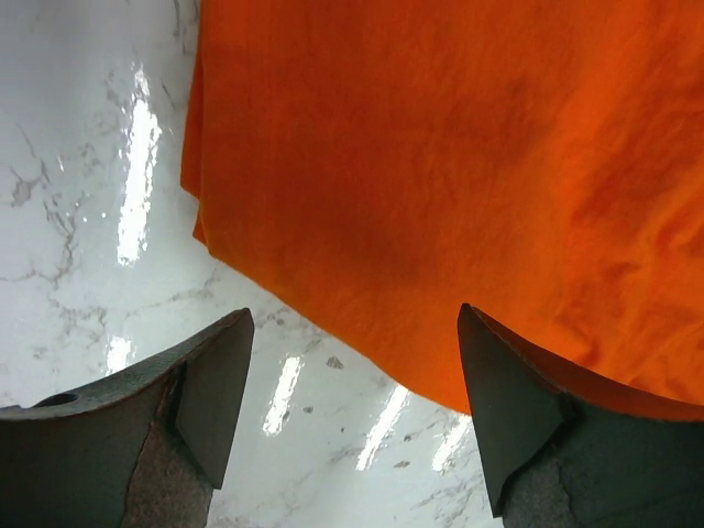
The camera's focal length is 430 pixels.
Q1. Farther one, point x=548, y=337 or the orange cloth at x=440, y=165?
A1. Farther: point x=548, y=337

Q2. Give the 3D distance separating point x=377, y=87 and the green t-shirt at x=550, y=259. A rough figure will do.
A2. I can't tell, because I don't see any green t-shirt.

